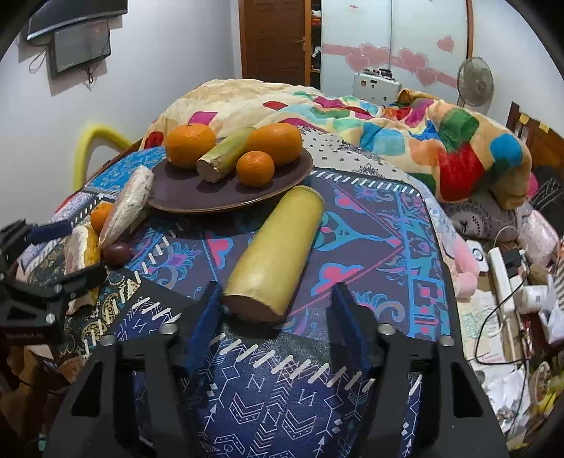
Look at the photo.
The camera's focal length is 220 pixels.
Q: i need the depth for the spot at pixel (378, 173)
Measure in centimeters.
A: 23.8 cm.
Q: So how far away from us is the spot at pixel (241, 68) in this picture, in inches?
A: 83.5 in.
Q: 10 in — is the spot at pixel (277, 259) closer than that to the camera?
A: Yes.
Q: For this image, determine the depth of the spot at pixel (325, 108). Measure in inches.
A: 26.4 in.
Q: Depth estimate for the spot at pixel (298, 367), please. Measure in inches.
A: 3.9 in.
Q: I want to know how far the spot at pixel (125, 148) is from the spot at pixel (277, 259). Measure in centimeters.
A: 151.5 cm.
